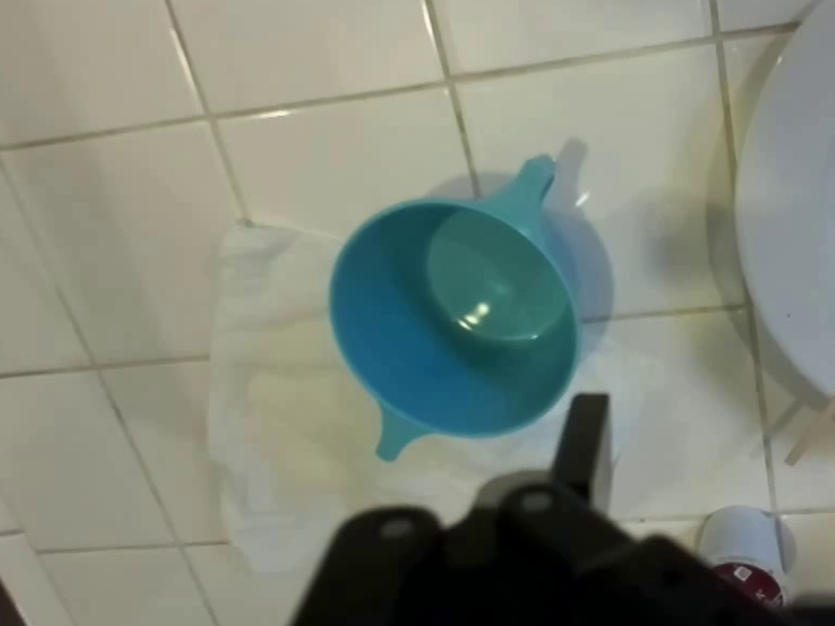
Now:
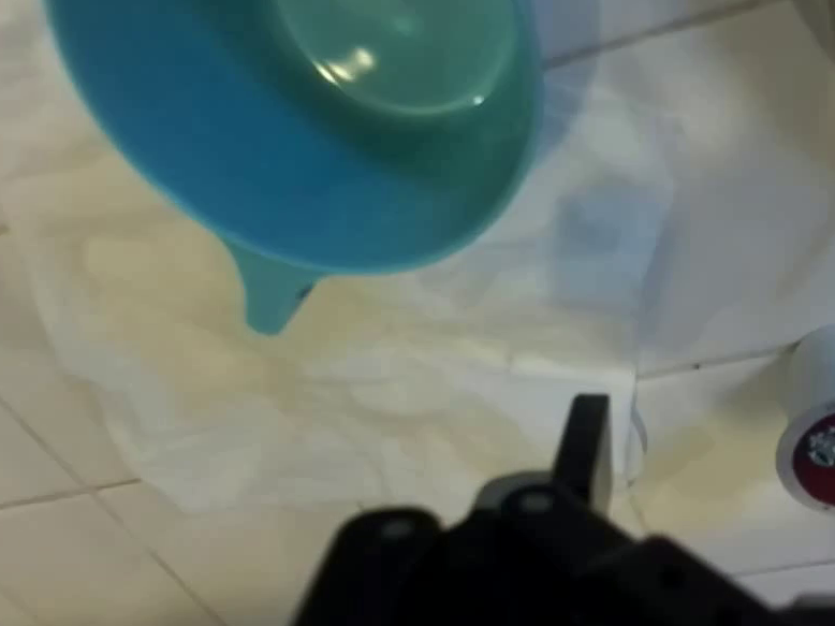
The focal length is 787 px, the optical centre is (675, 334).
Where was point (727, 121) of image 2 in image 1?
[682, 370]
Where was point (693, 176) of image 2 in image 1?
[657, 398]
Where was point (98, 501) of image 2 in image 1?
[182, 556]
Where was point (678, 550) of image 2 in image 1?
on the gripper
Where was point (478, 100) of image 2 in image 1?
[534, 336]
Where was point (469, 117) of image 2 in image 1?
[528, 345]
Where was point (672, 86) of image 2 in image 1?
[652, 345]
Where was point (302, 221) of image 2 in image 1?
[425, 399]
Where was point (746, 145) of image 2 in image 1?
[692, 385]
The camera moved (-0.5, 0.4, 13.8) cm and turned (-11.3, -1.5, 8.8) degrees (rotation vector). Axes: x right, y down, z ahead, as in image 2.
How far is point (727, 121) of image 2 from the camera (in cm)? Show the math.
In image 1: (682, 370)
Lens distortion: small
Corrected for the turn = (682, 370) rotated by (11.3, 1.5, -8.8) degrees = (696, 211)
Shift in y = 211 − 121 = 90 px
Pixels from centre = 211 − 334 = -123 px
Depth = (focal length × move down − pixels from centre × move ahead) ÷ shift = (787 × 0.4 − (-123) × 13.8) ÷ 90 = (314.8 − (-1697.4)) ÷ 90 = 2012.2 ÷ 90 = 22.4 cm
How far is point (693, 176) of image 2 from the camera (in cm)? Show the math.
In image 1: (657, 398)
Lens distortion: small
Corrected for the turn = (657, 398) rotated by (11.3, 1.5, -8.8) degrees = (676, 243)
Shift in y = 243 − 176 = 67 px
Pixels from centre = 243 − 334 = -91 px
Depth = (focal length × move down − pixels from centre × move ahead) ÷ shift = (787 × 0.4 − (-91) × 13.8) ÷ 67 = (314.8 − (-1255.8)) ÷ 67 = 1570.6 ÷ 67 = 23.4 cm
